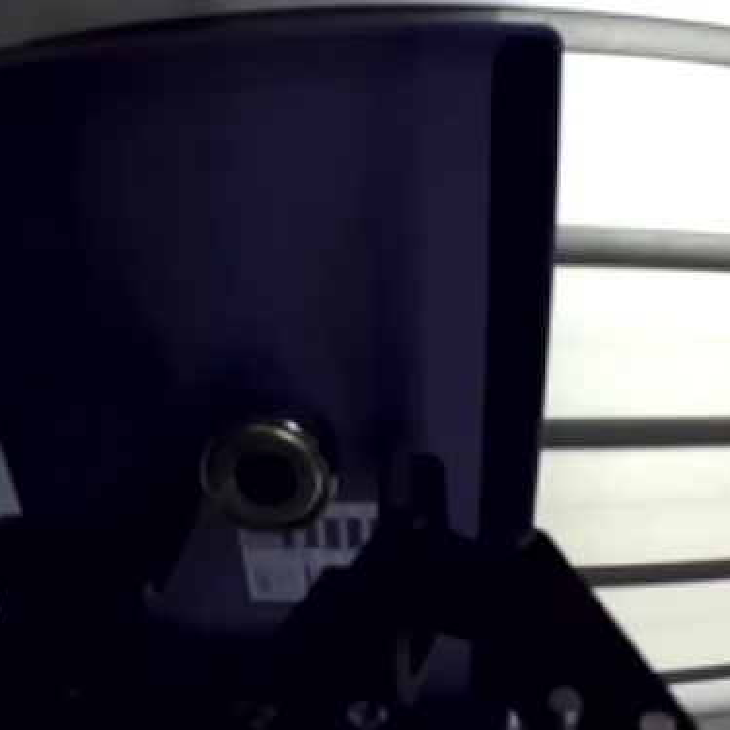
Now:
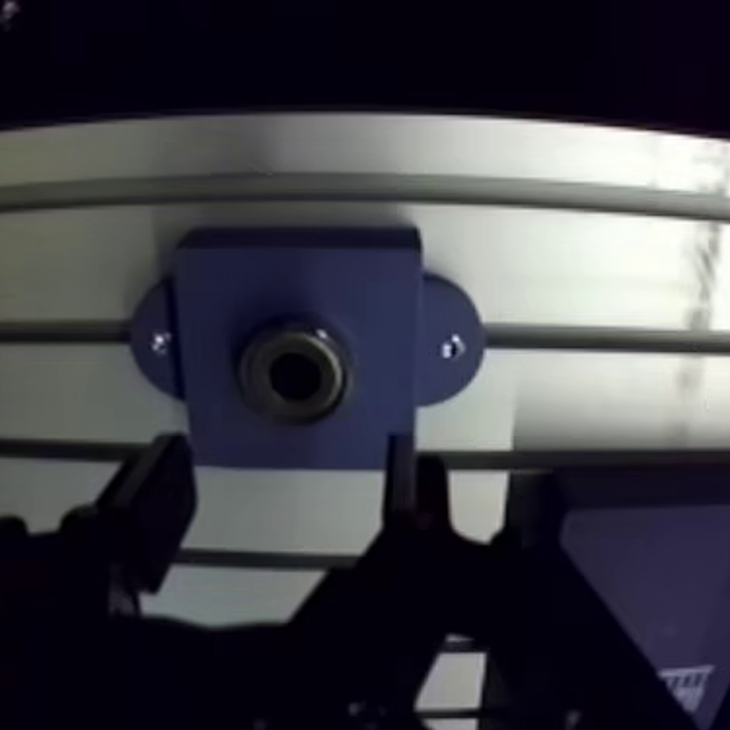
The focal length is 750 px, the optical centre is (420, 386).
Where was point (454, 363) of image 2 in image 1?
out of view
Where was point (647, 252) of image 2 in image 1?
out of view
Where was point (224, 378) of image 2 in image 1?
out of view
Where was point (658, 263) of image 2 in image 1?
out of view
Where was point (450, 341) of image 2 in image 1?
out of view
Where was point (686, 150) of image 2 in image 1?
out of view
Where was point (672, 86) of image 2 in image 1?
out of view
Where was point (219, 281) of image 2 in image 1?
out of view
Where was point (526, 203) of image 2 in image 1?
out of view
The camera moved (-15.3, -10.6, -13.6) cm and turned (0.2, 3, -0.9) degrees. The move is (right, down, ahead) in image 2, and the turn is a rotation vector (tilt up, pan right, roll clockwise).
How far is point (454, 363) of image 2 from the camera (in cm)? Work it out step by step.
Match in image 1: out of view, so can't triangulate
Depth ≈ 24.6 cm
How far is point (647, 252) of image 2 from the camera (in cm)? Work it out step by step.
Match in image 1: out of view, so can't triangulate
Depth ≈ 24.2 cm
